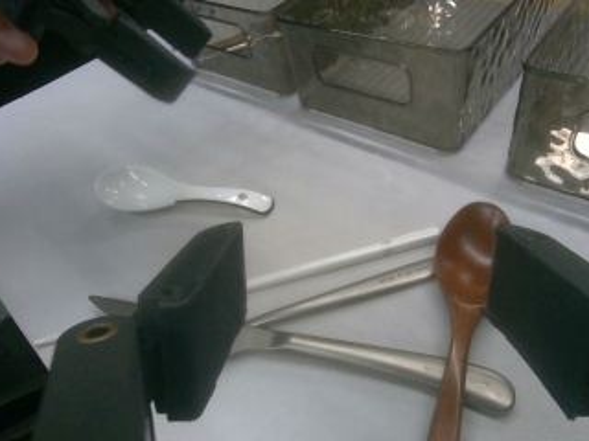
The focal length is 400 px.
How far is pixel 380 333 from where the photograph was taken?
7.95 inches

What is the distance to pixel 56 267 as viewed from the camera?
0.290 m

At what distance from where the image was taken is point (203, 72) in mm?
437

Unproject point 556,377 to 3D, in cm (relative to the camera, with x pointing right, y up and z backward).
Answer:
(5.1, -3.1, -7.4)

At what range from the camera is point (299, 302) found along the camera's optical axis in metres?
0.222

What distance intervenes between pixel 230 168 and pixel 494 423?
0.243m

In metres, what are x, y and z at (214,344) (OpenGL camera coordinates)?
(-0.015, -0.024, -0.079)

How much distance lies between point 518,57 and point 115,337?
1.093 ft

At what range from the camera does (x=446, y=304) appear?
0.669 feet

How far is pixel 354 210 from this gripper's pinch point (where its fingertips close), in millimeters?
153

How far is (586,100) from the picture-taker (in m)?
0.185

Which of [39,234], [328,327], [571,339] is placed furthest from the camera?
[39,234]

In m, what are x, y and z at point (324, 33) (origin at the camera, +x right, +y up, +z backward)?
(0.021, 0.130, -0.276)

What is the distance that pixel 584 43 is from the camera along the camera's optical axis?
31.1cm

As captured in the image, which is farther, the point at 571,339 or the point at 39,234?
the point at 39,234

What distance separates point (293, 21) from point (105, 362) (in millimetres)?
283

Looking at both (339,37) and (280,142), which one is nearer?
(339,37)

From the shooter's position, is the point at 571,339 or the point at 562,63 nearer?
the point at 571,339

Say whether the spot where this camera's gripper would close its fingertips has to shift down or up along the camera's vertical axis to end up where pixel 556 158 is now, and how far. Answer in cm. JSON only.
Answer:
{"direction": "up", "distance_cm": 4.2}

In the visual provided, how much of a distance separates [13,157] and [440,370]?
1.379 ft

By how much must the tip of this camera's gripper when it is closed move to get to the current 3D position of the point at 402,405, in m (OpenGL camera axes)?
(0.030, -0.077, -0.066)

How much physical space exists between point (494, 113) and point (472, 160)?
0.057 metres

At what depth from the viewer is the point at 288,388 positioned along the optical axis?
0.640 feet

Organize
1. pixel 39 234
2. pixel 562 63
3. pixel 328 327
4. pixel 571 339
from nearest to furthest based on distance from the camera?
1. pixel 571 339
2. pixel 328 327
3. pixel 562 63
4. pixel 39 234

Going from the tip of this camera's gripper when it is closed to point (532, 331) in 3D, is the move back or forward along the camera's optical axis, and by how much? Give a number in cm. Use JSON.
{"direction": "back", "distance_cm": 3.0}

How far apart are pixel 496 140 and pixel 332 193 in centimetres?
12.4

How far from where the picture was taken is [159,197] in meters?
0.307
